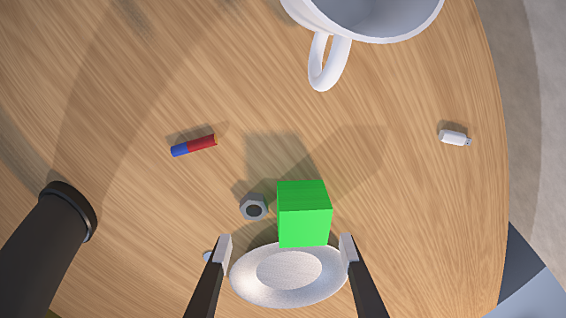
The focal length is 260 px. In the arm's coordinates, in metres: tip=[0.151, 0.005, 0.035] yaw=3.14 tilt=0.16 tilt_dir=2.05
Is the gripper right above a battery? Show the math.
Battery: pixel (194, 145)
Where the gripper would land: (276, 159)
Error right in the picture ≈ -0.072 m
Error up in the picture ≈ 0.024 m
Picture right, in the arm's axes = (cos(yaw), sin(yaw)) = (cos(3.14), sin(3.14)) = (-1.000, 0.002)
Picture up, in the arm's axes = (-sin(yaw), cos(yaw)) = (-0.002, -1.000)
Move = error right × picture right + error up × picture up = -0.072 × (-1.000, 0.002) + 0.024 × (-0.002, -1.000) = (0.072, -0.024) m
Target = tip + move = (0.151, 0.005) + (0.072, -0.024) = (0.223, -0.019) m
Distance to move = √(0.072² + (-0.024)²) = 0.076 m
Lined up (within 0.02 m)? 0.076 ≥ 0.02, so no
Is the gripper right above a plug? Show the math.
Plug: pixel (454, 138)
Where the gripper would land: (276, 159)
Error right in the picture ≈ 0.186 m
Error up in the picture ≈ 0.022 m
Picture right, in the arm's axes = (cos(yaw), sin(yaw)) = (cos(3.14), sin(3.14)) = (-1.000, 0.002)
Picture up, in the arm's axes = (-sin(yaw), cos(yaw)) = (-0.002, -1.000)
Move = error right × picture right + error up × picture up = 0.186 × (-1.000, 0.002) + 0.022 × (-0.002, -1.000) = (-0.186, -0.022) m
Target = tip + move = (0.151, 0.005) + (-0.186, -0.022) = (-0.035, -0.017) m
Distance to move = √((-0.186)² + (-0.022)²) = 0.187 m
Lined up (within 0.02 m)? 0.187 ≥ 0.02, so no
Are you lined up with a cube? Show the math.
Cube: pixel (302, 213)
Where the gripper would land: (276, 159)
Error right in the picture ≈ 0.019 m
Error up in the picture ≈ -0.028 m
Picture right, in the arm's axes = (cos(yaw), sin(yaw)) = (cos(3.14), sin(3.14)) = (-1.000, 0.002)
Picture up, in the arm's axes = (-sin(yaw), cos(yaw)) = (-0.002, -1.000)
Move = error right × picture right + error up × picture up = 0.019 × (-1.000, 0.002) + (-0.028) × (-0.002, -1.000) = (-0.019, 0.028) m
Target = tip + move = (0.151, 0.005) + (-0.019, 0.028) = (0.132, 0.033) m
Distance to move = √((-0.019)² + 0.028²) = 0.034 m
Lined up (within 0.02 m)? 0.034 ≥ 0.02, so no
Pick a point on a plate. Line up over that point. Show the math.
Plate: pixel (287, 276)
Where the gripper would land: (276, 159)
Error right in the picture ≈ 0.010 m
Error up in the picture ≈ -0.177 m
Picture right, in the arm's axes = (cos(yaw), sin(yaw)) = (cos(3.14), sin(3.14)) = (-1.000, 0.002)
Picture up, in the arm's axes = (-sin(yaw), cos(yaw)) = (-0.002, -1.000)
Move = error right × picture right + error up × picture up = 0.010 × (-1.000, 0.002) + (-0.177) × (-0.002, -1.000) = (-0.010, 0.177) m
Target = tip + move = (0.151, 0.005) + (-0.010, 0.177) = (0.141, 0.182) m
Distance to move = √((-0.010)² + 0.177²) = 0.177 m
Lined up already (within 0.02 m)? 0.177 ≥ 0.02, so no
